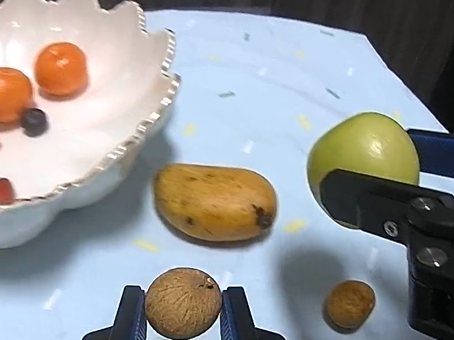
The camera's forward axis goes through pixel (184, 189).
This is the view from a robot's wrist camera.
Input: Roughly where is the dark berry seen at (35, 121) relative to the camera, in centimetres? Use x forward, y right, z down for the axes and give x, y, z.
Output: [27.7, -10.7, -5.5]
